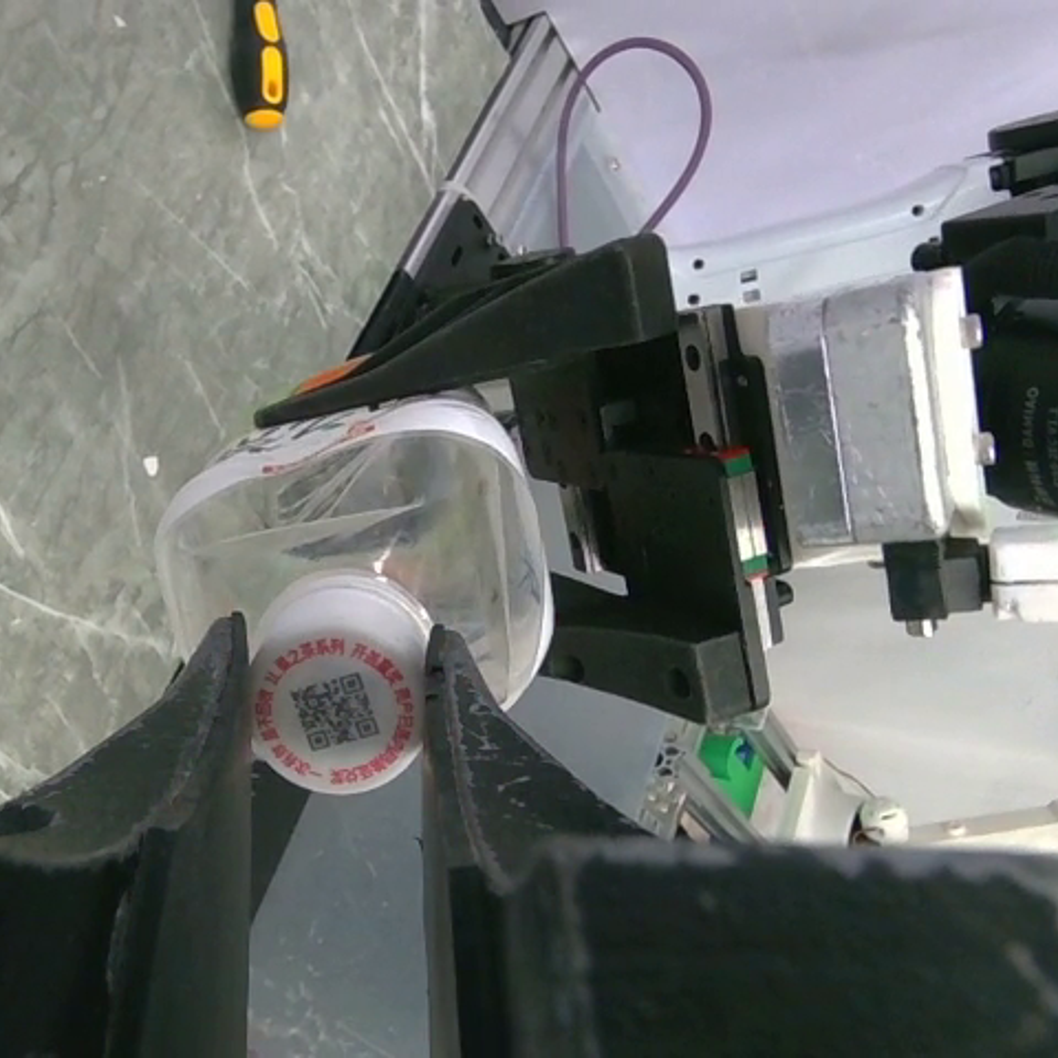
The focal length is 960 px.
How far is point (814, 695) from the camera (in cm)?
222.7
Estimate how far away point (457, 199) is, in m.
0.645
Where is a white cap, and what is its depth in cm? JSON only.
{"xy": [336, 682], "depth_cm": 13.8}
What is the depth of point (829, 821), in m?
1.042
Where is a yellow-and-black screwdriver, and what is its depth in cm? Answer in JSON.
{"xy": [256, 56], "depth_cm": 49.9}
